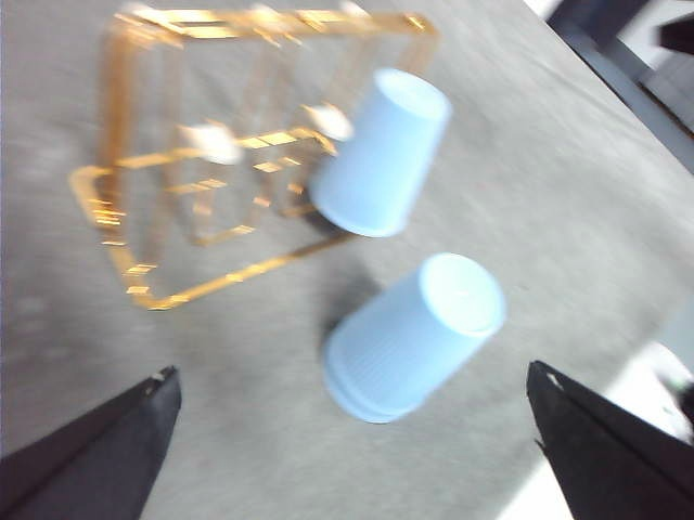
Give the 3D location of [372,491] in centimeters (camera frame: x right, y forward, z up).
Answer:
(1.2, 34.0, -15.9)

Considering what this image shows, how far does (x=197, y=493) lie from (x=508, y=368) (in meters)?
0.28

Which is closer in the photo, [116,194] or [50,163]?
[116,194]

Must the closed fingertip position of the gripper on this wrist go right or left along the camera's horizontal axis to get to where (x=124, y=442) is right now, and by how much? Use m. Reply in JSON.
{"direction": "left", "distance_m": 0.047}

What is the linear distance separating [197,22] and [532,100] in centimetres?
60.5

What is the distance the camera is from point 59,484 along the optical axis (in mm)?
80

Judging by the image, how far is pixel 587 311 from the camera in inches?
20.87

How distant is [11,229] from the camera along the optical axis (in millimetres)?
335

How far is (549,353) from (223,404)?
0.31m

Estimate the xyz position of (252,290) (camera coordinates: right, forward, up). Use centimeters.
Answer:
(-8.0, 38.4, -2.4)

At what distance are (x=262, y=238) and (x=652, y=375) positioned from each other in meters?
0.42

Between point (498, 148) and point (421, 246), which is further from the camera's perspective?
point (498, 148)

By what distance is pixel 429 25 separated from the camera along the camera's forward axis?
35.9 centimetres

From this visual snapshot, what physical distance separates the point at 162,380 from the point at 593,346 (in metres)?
0.49

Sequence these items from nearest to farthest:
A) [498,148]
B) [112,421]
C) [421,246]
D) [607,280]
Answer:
[112,421] < [421,246] < [607,280] < [498,148]

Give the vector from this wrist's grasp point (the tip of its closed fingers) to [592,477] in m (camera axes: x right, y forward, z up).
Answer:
(0.044, -0.029, -0.011)

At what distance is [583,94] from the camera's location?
0.82 metres

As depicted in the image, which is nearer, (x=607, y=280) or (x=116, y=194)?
(x=116, y=194)

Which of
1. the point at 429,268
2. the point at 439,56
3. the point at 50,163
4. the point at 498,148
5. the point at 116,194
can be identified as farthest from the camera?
the point at 439,56

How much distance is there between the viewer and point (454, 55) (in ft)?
2.35

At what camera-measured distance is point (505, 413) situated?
16.46 inches

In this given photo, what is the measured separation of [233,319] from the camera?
0.36m

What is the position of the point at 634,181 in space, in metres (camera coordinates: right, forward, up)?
(0.412, 0.731, 0.117)

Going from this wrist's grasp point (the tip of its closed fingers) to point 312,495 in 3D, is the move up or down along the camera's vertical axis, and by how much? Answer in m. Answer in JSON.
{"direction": "down", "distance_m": 0.124}

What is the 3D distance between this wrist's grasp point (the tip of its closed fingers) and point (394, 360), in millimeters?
191

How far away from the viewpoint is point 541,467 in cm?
40.4

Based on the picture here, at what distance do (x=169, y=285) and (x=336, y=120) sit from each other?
0.17 m
